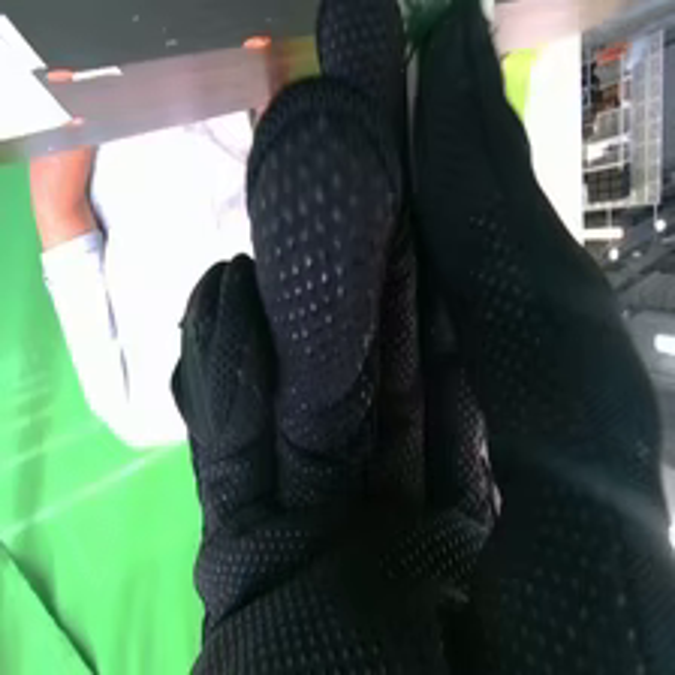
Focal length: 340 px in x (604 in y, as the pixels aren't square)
Find the depth of the spot at pixel [146, 194].

Roughly 62.1 cm.

Find the depth of the spot at pixel [227, 140].

Roughly 66.6 cm.

Find the depth of the spot at pixel [113, 164].

Roughly 60.9 cm.

